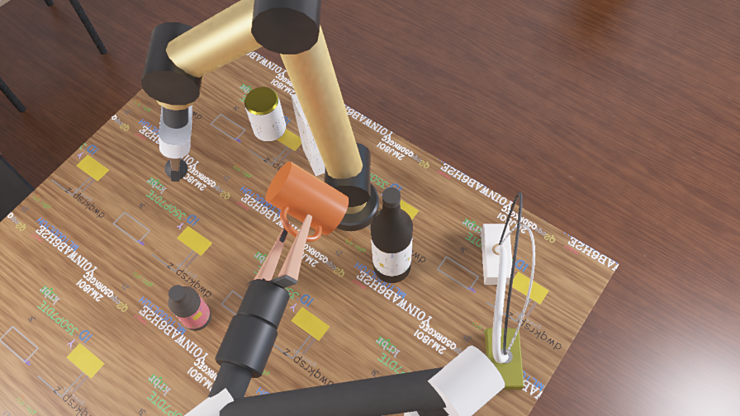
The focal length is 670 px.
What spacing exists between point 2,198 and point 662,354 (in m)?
2.051

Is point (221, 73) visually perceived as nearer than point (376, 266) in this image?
No

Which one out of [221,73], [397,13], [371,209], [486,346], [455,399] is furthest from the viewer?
[397,13]

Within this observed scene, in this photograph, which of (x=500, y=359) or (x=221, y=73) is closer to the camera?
(x=500, y=359)

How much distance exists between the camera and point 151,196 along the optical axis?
4.736ft

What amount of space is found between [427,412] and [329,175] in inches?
19.24

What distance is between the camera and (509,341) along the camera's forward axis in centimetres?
124.4

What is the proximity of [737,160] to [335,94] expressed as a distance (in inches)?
73.45

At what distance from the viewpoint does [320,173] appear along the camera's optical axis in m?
1.450

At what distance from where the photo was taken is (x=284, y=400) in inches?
32.85

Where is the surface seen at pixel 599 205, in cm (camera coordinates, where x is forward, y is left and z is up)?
(227.7, -78.2, 1.0)

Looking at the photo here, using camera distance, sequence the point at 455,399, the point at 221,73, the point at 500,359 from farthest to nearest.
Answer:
the point at 221,73
the point at 500,359
the point at 455,399

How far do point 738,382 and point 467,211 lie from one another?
3.907 ft

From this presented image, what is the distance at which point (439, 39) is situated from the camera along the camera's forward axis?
8.637ft

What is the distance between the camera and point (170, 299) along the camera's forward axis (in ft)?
3.976

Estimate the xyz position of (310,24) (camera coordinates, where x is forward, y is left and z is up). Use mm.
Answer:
(855, 76, 235)

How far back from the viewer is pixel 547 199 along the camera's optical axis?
2294 mm

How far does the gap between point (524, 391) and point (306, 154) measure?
660 millimetres

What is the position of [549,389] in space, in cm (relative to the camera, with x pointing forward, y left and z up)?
(200.2, -53.9, -54.4)

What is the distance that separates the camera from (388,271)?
1.277m

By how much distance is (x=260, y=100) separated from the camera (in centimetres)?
141.5

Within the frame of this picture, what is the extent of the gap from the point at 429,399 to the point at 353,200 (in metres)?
0.586
